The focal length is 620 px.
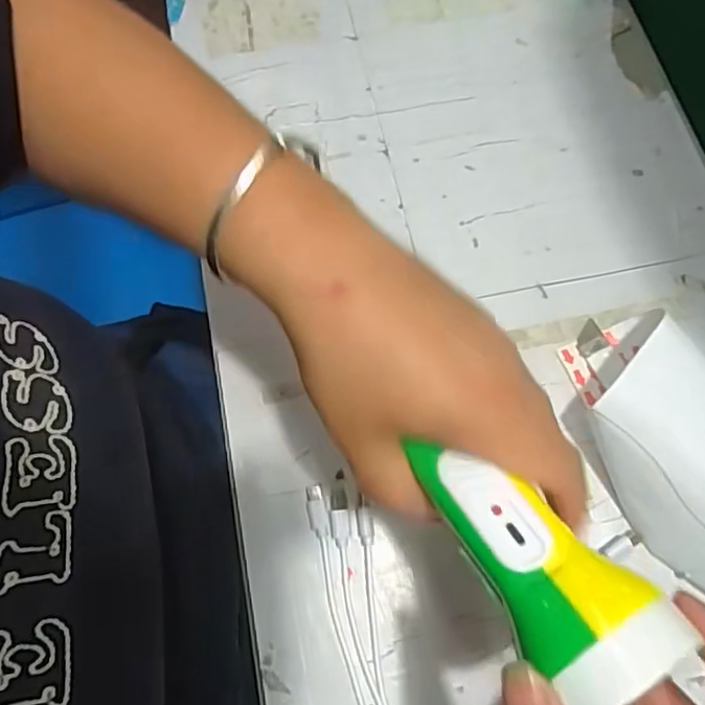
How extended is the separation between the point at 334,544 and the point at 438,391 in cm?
16.0

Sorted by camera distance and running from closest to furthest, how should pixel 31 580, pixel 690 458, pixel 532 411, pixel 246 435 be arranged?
pixel 31 580 < pixel 532 411 < pixel 690 458 < pixel 246 435

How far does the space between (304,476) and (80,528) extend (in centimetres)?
15.9

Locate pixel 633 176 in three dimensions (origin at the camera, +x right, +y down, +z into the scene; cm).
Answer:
(18.3, -11.6, 40.0)

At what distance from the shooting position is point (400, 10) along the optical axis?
0.44 meters

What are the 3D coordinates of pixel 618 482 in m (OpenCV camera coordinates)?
(0.132, 0.063, 0.319)

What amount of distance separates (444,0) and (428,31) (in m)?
0.03

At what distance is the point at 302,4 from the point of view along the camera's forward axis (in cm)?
43.7

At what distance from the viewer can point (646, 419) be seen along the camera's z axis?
31.3 cm

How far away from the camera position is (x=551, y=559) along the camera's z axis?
20.5 cm

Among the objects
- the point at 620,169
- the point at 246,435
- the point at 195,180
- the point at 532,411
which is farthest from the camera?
the point at 620,169

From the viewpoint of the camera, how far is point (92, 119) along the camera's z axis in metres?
0.24

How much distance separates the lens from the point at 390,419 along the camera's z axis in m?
0.22

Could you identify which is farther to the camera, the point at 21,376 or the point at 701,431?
the point at 701,431

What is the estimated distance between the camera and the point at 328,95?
41.3 centimetres

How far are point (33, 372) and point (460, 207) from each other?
0.28 metres

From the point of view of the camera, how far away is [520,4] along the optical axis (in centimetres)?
43.6

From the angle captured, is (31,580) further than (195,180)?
No

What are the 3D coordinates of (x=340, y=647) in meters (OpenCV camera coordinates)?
(-0.006, 0.146, 0.326)

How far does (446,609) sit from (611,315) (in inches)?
7.48

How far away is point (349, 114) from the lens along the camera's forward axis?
1.352ft

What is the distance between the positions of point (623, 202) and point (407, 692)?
309 millimetres
